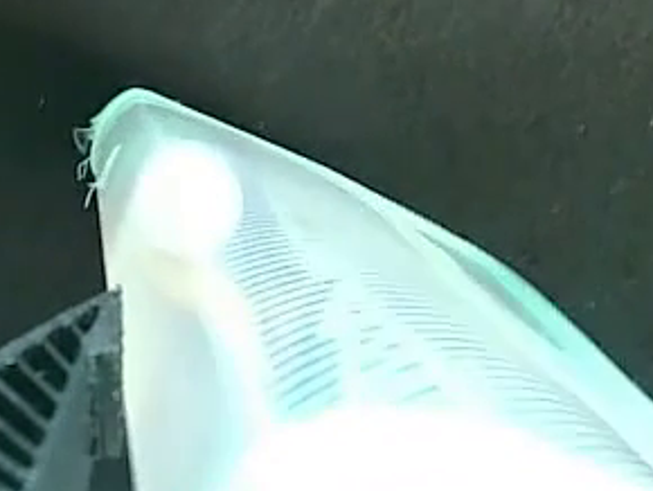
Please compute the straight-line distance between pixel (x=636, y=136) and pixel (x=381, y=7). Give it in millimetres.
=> 68 millimetres
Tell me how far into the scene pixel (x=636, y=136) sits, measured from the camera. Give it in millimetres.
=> 249 millimetres
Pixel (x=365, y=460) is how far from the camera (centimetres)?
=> 9.5 centimetres
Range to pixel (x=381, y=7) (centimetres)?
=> 23.6 centimetres
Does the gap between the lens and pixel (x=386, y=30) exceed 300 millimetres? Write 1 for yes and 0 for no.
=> 0
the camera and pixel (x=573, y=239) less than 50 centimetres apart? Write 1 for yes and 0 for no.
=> 1
